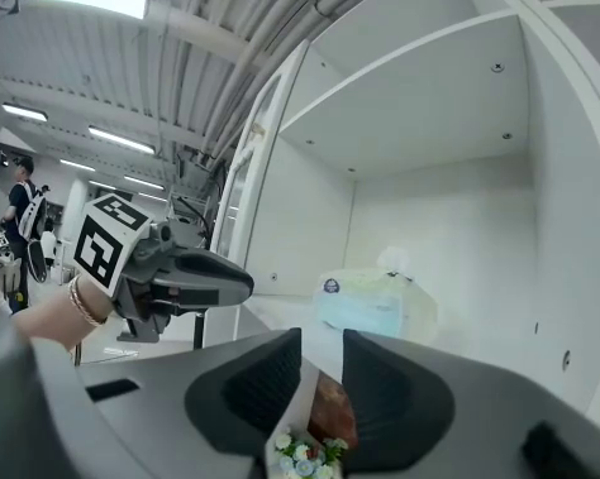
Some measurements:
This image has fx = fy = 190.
I'd like to know which is nearer the camera: pixel (266, 181) or pixel (352, 127).
[A] pixel (266, 181)
[B] pixel (352, 127)
=> [B]
What depth would a depth sensor at the camera report for pixel (481, 325)?
[A] 11.4cm
[B] 6.2cm
[C] 38.6cm
[D] 21.0cm
=> [D]
What's the camera depth reading for pixel (455, 291)?
[A] 25.8cm
[B] 11.7cm
=> [A]
How much deeper does pixel (215, 343) sit in the image than pixel (394, 305)?
[A] 67.8cm
[B] 37.7cm
=> [B]
Taking 70cm as the threshold, is pixel (267, 281) beyond it from the camera?
[A] No
[B] Yes
=> [A]
